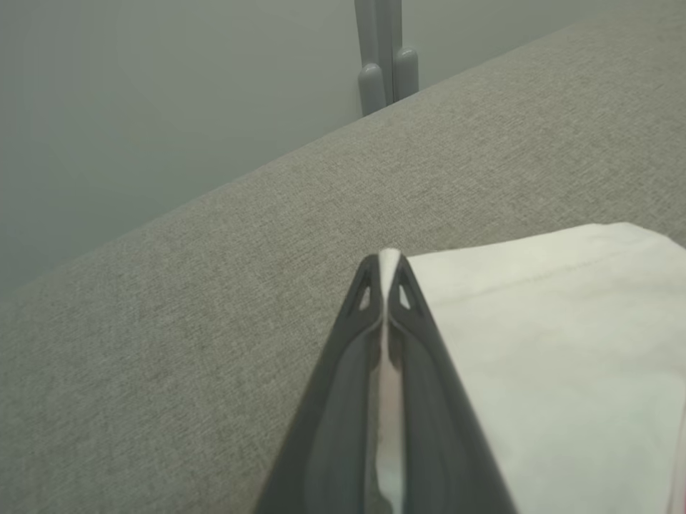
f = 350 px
Operator: distance camera pixel column 200, row 425
Robot: 0.136 meters
Operator: distance camera pixel column 429, row 225
Robot: 0.174 meters
Operator: distance camera pixel column 107, row 33
Robot: 0.323 meters
Operator: distance camera pixel column 491, row 27
Robot: 0.512 meters
Operator: distance camera pixel column 66, row 430
Robot: 0.145 meters
Operator: distance camera pixel column 111, row 24
Robot: 0.319 meters
Operator: Checking: how far is pixel column 454, row 325 from my camera right now?
Robot: 0.132 meters
Operator: dist pixel column 111, row 24 to pixel column 454, row 325?
Robot: 0.398 meters
